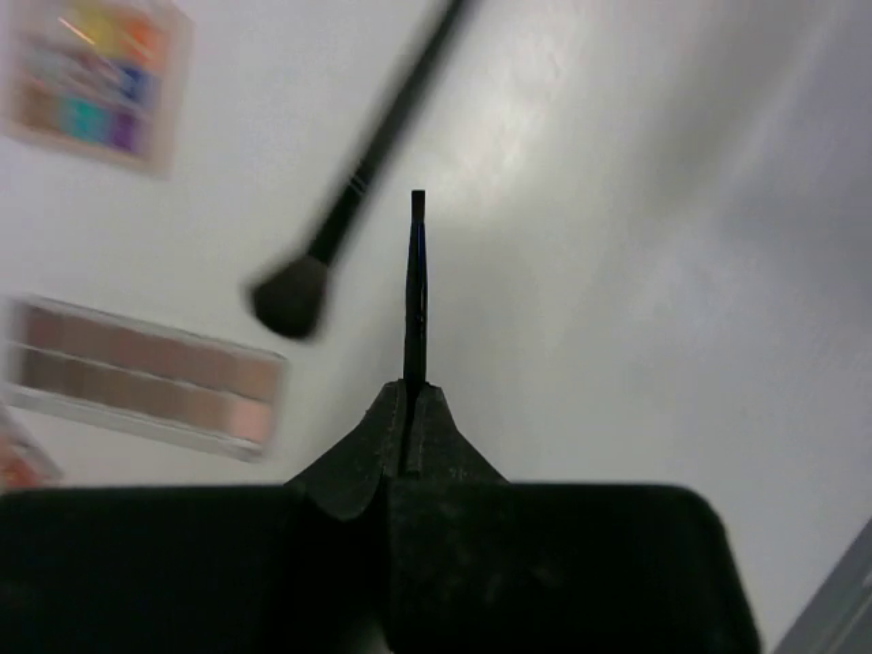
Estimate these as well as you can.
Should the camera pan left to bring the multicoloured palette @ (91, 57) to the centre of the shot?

yes

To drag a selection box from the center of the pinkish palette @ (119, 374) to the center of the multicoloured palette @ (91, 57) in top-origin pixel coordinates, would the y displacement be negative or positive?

negative

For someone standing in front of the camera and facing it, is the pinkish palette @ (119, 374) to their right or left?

right

